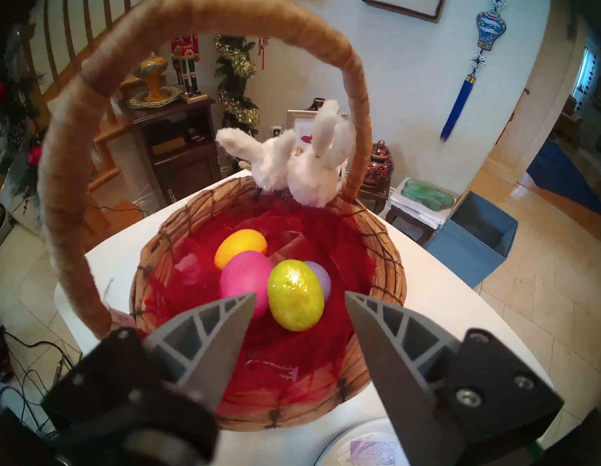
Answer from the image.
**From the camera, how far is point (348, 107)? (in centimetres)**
130.5 cm

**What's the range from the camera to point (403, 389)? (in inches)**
2.5 in

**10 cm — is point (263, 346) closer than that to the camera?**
no

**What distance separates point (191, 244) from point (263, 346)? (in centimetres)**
11.9 cm

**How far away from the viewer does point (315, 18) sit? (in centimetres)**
7.8 cm

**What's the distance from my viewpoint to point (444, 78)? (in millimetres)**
997 mm

